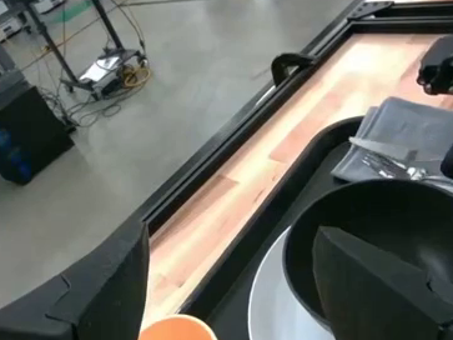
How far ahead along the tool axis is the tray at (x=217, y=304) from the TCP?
0.249 m.
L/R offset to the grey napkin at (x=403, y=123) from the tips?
0.231 m right.
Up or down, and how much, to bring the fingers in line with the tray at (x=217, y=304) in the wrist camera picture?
0.218 m down.
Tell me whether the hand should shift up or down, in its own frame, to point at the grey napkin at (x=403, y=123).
Down.
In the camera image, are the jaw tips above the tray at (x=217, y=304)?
Yes.
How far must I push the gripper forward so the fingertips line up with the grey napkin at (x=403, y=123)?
0.362 m.
